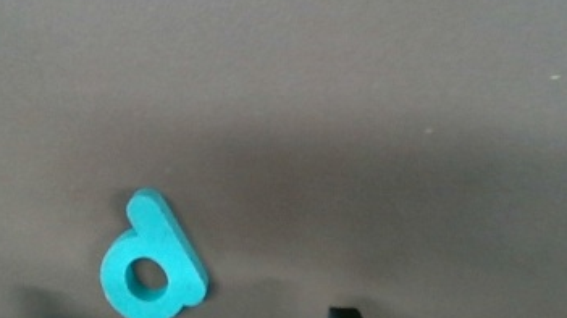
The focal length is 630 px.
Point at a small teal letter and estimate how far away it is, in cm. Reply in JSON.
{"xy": [154, 239], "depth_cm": 15.6}
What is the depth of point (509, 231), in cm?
15.6
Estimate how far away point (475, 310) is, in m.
0.16
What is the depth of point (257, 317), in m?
0.17
